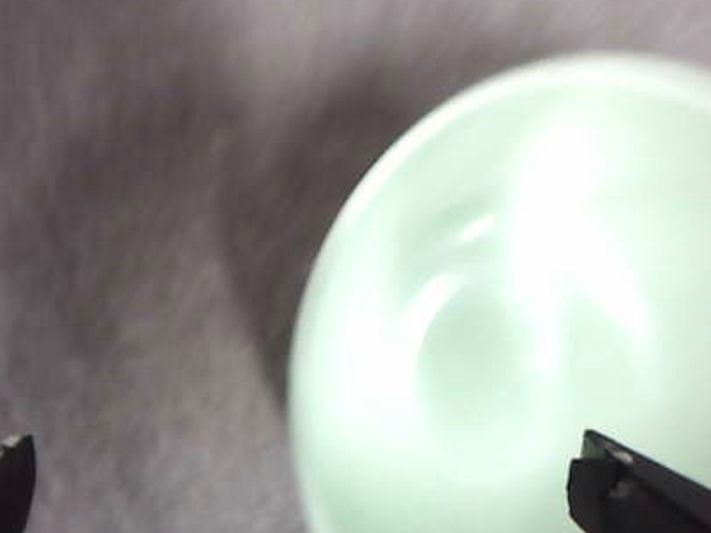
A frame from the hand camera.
distance from the surface at (x=385, y=113) to the surface at (x=159, y=39) is roughly 6.2 centimeters
distance from the surface at (x=57, y=191) to the surface at (x=154, y=83) is roughly 3.7 centimeters
distance from the surface at (x=590, y=202) to the surface at (x=690, y=442) is roughly 6.5 centimeters
The depth of the surface at (x=531, y=468) is 21.0 centimeters.
Measured from the camera, the surface at (x=57, y=191) is 19.3 centimeters away.
The depth of the surface at (x=159, y=39) is 20.5 centimeters.
